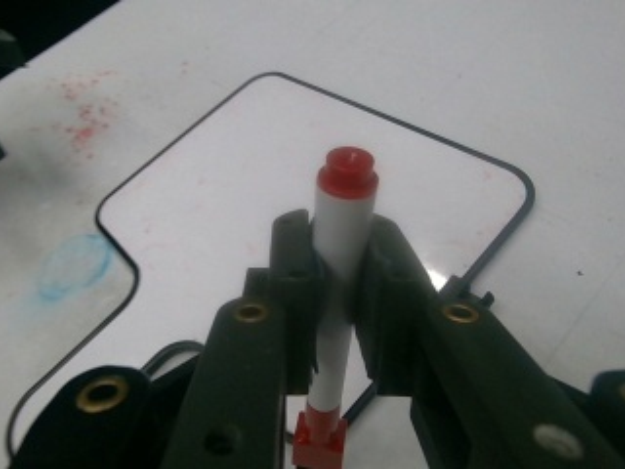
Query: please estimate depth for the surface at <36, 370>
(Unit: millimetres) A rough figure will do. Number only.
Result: 209
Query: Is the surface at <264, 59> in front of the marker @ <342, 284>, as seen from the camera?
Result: No
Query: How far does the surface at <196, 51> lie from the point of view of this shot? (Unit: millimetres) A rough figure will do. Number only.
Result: 350
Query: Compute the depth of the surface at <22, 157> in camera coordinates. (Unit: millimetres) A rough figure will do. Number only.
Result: 326
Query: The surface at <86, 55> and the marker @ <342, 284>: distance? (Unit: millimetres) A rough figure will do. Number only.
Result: 420
